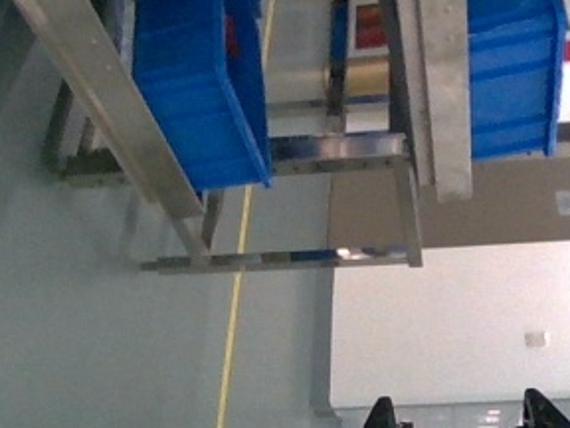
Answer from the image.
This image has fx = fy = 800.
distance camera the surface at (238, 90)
1.72 meters or so.

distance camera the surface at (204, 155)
1.56 meters or so.

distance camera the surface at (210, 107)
1.44 meters or so.

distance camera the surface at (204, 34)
1.41 meters or so.

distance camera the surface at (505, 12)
1.23 meters or so.

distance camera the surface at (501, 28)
1.22 meters or so.

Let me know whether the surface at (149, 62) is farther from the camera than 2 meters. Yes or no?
No

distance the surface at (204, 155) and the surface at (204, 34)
Close to 0.25 meters.

